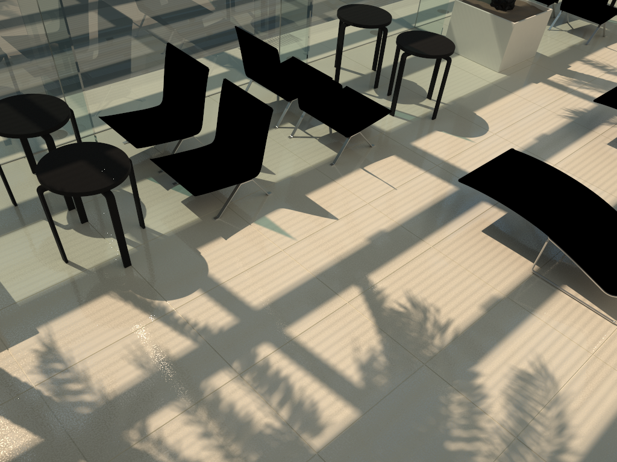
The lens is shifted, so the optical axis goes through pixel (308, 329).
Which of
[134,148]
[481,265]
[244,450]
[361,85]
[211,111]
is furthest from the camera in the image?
[361,85]

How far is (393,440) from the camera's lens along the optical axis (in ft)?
11.7

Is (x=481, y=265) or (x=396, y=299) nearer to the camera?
(x=396, y=299)

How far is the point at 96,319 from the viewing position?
13.2ft

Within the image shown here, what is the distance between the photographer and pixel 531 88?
23.7 feet

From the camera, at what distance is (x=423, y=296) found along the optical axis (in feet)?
14.7

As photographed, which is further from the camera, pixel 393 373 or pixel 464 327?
pixel 464 327

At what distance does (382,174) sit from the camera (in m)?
5.60

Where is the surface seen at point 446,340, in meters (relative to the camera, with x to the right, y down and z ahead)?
(1.09, 0.10, 4.17)

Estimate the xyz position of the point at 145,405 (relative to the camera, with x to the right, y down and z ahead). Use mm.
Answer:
(-1112, 527, 3586)

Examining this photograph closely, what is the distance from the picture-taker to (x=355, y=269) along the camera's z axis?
4.62 meters

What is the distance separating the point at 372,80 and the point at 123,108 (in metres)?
3.28

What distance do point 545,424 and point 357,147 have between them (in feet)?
12.1

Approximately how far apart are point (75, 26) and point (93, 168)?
1.94 m

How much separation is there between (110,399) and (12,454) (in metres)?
0.66

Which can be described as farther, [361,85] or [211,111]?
[361,85]

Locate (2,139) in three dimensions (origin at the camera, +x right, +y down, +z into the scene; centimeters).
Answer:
(-295, -183, 507)

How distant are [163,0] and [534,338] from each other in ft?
16.0

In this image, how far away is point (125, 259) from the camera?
14.3 feet

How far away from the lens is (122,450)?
132 inches

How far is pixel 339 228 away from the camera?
4962 millimetres

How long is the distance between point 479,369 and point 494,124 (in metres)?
3.91

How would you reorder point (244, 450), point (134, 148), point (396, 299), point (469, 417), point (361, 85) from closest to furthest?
point (244, 450) < point (469, 417) < point (396, 299) < point (134, 148) < point (361, 85)
